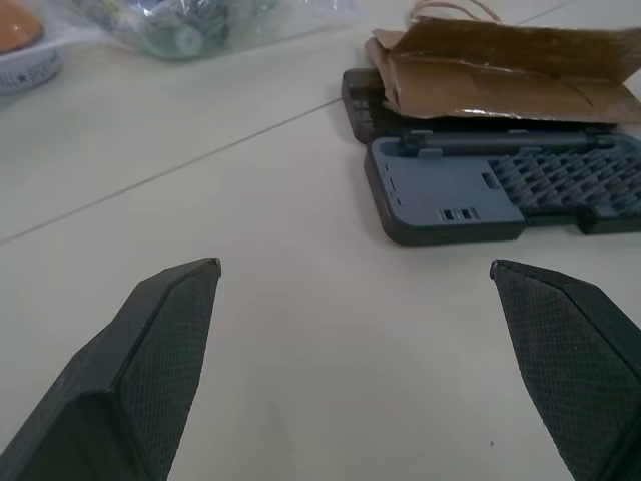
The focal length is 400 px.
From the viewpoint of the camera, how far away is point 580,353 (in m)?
0.07

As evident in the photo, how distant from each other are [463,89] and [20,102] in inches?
12.71

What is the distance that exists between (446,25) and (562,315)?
0.818 ft

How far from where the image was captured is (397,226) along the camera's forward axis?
0.22 m

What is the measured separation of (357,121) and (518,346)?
218 millimetres

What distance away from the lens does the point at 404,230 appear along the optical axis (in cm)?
21.6

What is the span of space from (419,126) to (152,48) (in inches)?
8.91

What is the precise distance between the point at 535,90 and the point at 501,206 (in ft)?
0.42

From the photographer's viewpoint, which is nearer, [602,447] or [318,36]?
[602,447]

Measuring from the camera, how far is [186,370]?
78 mm

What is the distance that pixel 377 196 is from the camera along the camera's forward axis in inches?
9.27

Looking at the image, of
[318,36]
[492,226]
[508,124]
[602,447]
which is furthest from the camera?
[318,36]

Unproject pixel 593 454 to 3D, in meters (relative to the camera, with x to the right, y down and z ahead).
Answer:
(0.045, 0.035, 0.065)

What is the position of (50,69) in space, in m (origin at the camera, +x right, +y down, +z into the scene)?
(-0.203, -0.131, 0.297)

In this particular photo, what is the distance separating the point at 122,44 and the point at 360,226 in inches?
10.22

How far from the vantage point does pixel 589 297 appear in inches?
2.82

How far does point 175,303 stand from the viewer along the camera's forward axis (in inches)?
2.91

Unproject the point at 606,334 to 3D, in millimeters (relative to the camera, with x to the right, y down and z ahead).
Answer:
(46, 15, 63)

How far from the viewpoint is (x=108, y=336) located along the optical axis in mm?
63

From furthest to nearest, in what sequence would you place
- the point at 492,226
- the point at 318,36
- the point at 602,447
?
1. the point at 318,36
2. the point at 492,226
3. the point at 602,447

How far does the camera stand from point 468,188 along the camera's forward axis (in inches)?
9.24

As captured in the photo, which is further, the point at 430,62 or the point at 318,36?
the point at 318,36
